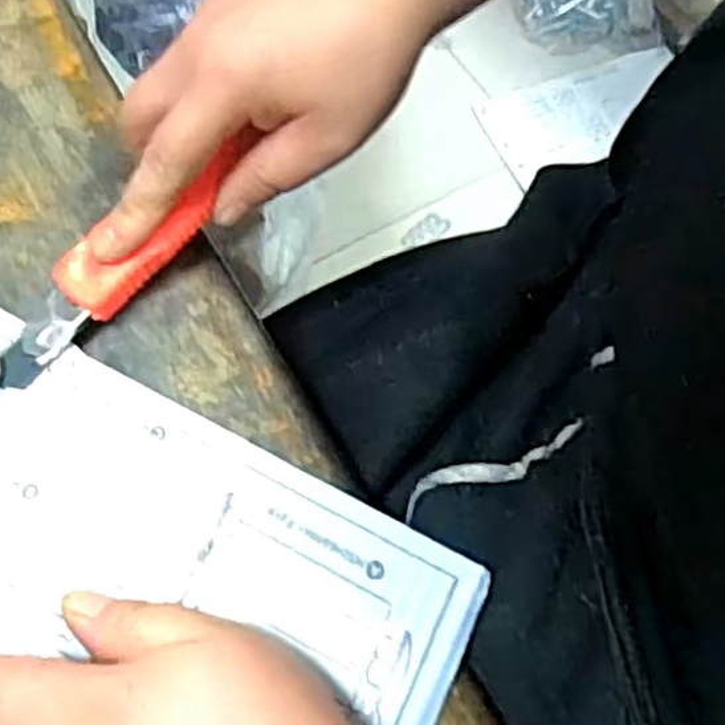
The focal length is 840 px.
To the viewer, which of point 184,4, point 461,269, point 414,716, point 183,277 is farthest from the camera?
point 184,4

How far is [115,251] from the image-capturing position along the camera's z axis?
0.982ft

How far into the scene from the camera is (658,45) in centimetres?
136.4

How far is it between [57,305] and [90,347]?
0.84 inches

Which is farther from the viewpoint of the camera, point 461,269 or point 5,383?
point 461,269

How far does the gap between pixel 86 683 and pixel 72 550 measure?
5.1 cm

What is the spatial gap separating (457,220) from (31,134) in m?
0.933

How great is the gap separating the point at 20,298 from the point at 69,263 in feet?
0.102

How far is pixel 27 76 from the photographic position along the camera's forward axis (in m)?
0.352

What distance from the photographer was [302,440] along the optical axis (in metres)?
0.325

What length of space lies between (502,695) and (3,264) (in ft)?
0.812

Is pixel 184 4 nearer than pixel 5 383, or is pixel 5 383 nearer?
pixel 5 383

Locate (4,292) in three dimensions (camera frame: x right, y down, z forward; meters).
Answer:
(-0.146, -0.028, 0.319)

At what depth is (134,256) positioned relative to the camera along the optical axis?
1.003ft

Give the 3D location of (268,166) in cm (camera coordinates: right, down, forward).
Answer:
(-3.6, -7.3, 30.2)

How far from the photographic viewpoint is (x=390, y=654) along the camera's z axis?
0.301m

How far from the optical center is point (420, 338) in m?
0.390

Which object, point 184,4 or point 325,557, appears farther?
point 184,4

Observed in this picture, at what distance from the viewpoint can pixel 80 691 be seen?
0.840 feet

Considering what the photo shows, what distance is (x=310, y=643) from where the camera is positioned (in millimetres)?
298

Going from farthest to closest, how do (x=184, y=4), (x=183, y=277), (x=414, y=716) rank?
1. (x=184, y=4)
2. (x=183, y=277)
3. (x=414, y=716)

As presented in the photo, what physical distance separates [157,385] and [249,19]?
0.142 metres

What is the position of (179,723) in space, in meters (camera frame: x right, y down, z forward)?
(-0.054, 0.102, 0.248)
